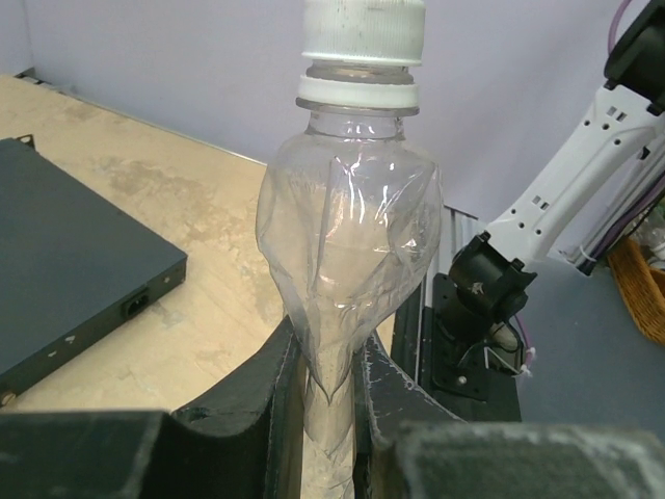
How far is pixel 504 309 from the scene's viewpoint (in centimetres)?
48.8

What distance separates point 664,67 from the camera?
1.242 feet

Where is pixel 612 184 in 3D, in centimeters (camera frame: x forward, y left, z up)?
(71.7, -46.5, 10.8)

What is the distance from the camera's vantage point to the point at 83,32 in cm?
75.1

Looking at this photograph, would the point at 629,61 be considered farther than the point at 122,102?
No

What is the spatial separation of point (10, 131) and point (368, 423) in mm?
765

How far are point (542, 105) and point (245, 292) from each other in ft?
1.708

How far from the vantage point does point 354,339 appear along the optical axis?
112mm

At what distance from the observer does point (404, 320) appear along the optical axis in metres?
0.589

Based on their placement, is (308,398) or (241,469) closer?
(241,469)

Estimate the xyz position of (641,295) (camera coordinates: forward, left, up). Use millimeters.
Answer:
(709, -510, -76)

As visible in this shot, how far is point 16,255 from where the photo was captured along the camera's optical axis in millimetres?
446

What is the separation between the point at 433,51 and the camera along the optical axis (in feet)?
2.154

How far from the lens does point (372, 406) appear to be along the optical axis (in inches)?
3.05

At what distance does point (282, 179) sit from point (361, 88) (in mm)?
30

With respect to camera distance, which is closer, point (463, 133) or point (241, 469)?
point (241, 469)

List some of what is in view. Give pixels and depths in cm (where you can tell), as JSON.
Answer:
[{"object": "bottle cap", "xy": [363, 31], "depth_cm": 10.0}, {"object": "clear bottle", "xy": [349, 230]}]

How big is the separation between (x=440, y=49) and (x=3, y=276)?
1.986 ft
